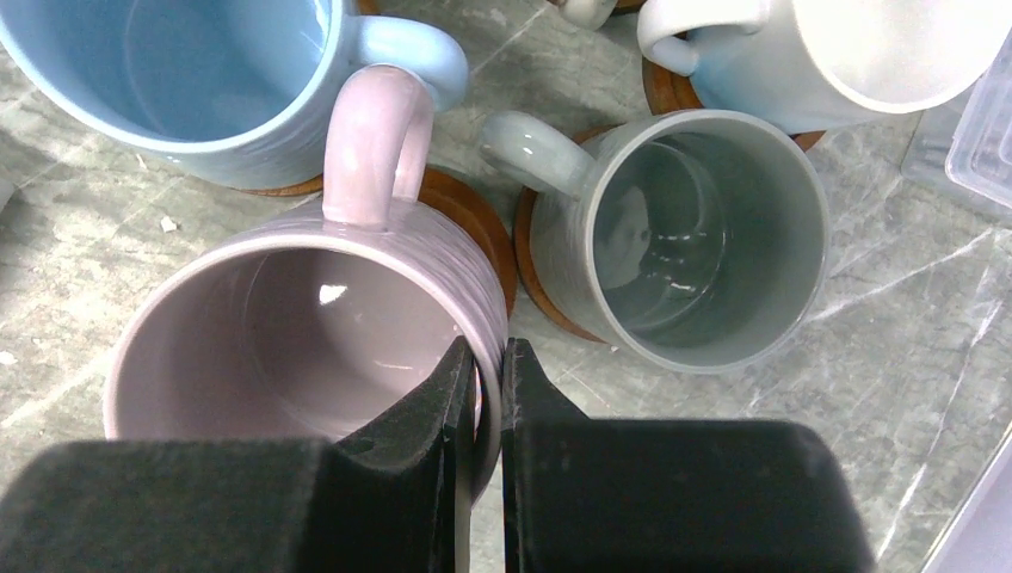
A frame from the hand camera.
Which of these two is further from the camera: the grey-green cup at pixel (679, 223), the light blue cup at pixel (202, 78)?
grey-green cup
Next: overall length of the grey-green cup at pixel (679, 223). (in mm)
118
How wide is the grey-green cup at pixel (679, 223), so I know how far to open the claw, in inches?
3.2
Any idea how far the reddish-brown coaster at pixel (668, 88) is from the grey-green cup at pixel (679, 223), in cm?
6.6
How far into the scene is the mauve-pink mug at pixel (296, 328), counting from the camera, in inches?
6.9
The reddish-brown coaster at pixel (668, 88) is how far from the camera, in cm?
25.3
